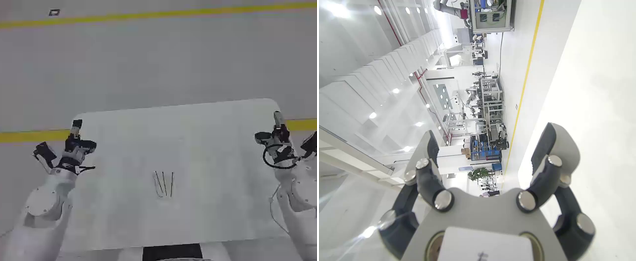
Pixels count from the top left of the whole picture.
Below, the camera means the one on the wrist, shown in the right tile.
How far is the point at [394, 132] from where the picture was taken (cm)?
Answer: 423.0
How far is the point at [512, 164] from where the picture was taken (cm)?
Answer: 375.3
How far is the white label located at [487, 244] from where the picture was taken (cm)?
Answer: 4.3
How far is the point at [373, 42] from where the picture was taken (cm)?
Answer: 339.8
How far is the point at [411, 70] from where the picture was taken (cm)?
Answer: 400.0
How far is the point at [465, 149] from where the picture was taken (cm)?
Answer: 585.4
